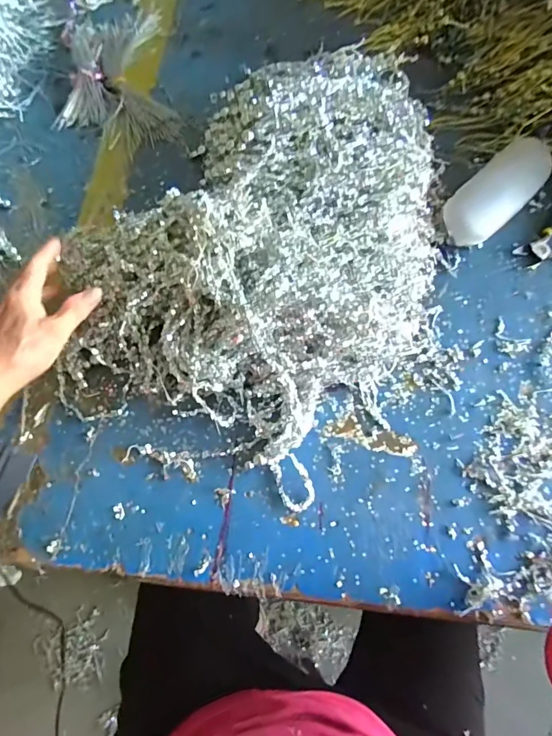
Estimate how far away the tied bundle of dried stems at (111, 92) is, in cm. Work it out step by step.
Edge pixels: (131, 15), (131, 154)
Physical size ≈ 19.0 cm
Size in the image = 154 - 15 = 139 px
Focal length ≈ 440 px
Distance = focal length × physical size / size in the image = 440 × 19.0 / 139 = 60.1 cm
